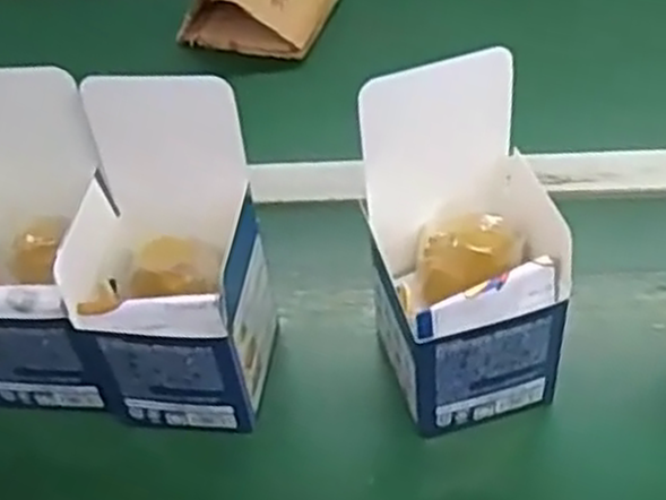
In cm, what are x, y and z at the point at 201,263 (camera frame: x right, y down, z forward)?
(-7.1, 0.7, 48.2)

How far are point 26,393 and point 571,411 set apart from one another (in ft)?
1.068

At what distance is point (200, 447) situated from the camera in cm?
53.1

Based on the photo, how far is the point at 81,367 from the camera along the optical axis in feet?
1.642

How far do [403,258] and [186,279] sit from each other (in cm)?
12.0

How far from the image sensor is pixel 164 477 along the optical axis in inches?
20.54

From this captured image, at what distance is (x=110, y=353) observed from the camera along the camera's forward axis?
0.476m

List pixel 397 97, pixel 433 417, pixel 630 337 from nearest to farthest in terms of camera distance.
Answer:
pixel 397 97, pixel 433 417, pixel 630 337

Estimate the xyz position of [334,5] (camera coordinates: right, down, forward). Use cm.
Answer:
(0.1, -21.6, 78.9)

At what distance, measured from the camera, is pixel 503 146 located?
470 millimetres

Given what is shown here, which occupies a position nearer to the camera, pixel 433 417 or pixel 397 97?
pixel 397 97

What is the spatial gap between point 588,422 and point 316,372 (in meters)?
0.168

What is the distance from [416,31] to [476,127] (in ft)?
1.393

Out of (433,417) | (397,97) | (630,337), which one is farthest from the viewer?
(630,337)

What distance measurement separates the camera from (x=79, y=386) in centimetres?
51.8

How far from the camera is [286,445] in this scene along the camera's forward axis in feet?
1.782

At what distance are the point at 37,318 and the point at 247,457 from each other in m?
0.155

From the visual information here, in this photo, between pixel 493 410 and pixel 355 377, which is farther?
pixel 355 377

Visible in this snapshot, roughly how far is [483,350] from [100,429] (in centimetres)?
22.6

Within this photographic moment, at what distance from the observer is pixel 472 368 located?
0.462 meters

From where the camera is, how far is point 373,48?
844 mm

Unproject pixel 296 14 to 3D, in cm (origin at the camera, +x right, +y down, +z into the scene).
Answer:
(-3.0, -19.7, 74.6)

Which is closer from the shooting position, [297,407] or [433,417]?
[433,417]
